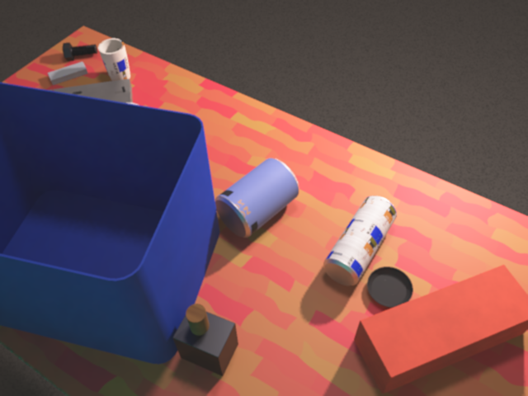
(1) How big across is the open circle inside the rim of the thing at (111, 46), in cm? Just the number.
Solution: 4.1
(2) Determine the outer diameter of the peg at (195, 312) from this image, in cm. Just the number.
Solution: 2.3
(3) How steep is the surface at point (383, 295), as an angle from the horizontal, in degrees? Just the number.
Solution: 0
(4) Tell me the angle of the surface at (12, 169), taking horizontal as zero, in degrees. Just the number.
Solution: 90
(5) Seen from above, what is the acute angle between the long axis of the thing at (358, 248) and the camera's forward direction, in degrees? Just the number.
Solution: 34
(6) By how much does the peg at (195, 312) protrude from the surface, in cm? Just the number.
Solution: 3.7
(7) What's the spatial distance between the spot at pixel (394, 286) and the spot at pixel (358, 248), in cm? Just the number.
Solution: 7.9
